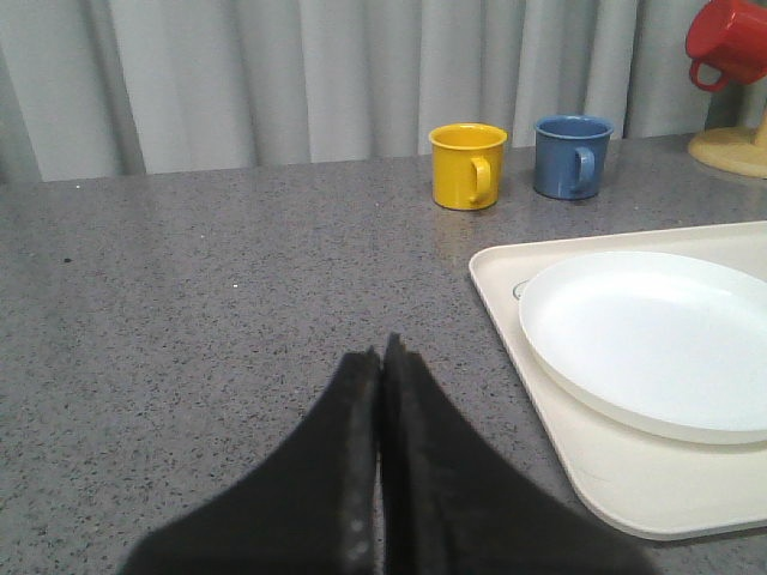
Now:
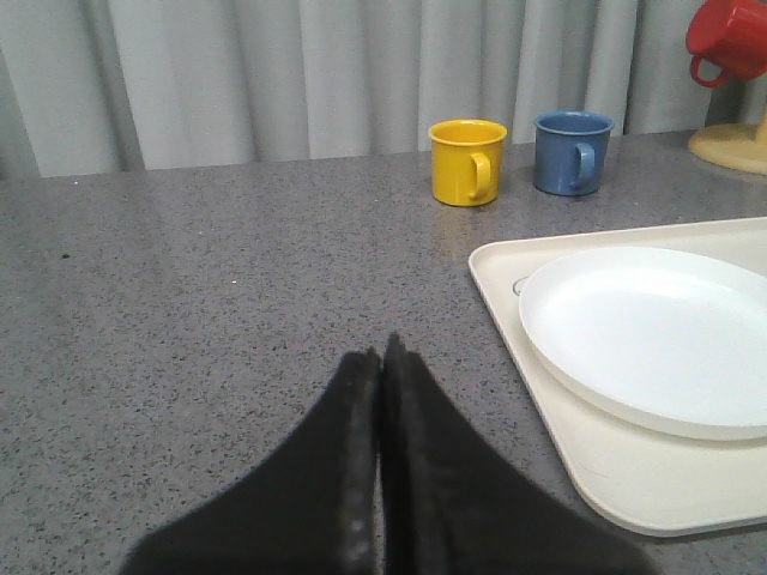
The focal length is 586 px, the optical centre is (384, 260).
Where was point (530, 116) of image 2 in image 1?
[530, 120]
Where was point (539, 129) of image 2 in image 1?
[539, 133]
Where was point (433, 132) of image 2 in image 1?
[433, 136]
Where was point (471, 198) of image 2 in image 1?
[471, 202]
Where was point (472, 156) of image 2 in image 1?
[472, 160]
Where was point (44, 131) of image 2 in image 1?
[46, 135]
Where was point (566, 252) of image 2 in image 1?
[566, 255]
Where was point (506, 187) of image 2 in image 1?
[506, 191]
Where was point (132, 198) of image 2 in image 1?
[133, 202]
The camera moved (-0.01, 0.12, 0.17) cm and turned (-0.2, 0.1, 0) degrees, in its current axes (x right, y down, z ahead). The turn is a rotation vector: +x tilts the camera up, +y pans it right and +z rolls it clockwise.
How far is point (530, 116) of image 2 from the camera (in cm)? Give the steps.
Match in image 1: (530, 120)
Lens distortion: small
Without the rotation = (530, 120) rotated by (0.2, -0.1, 0) degrees = (529, 118)
Parallax in y = 118 − 116 = 2 px, too small to triangulate
Estimated depth ≈ 75.3 cm
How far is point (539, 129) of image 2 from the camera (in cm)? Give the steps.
Match in image 1: (539, 133)
Lens distortion: small
Without the rotation = (539, 133) rotated by (0.2, -0.1, 0) degrees = (538, 131)
Parallax in y = 131 − 129 = 2 px, too small to triangulate
Estimated depth ≈ 60.8 cm
